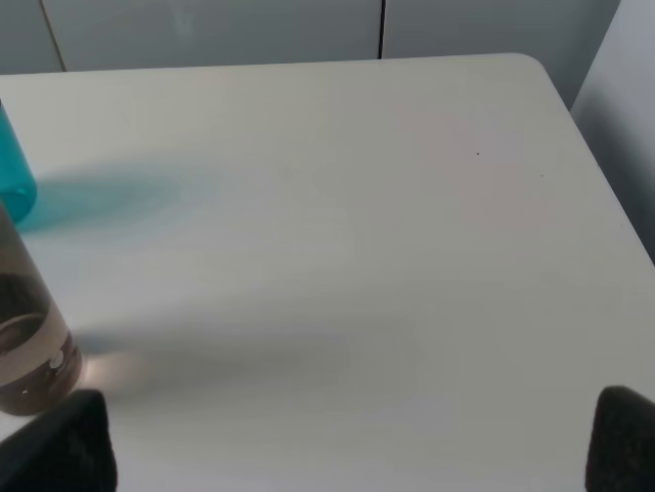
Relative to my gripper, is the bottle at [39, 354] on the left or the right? left
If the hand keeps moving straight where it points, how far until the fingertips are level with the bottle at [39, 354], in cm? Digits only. 21.2
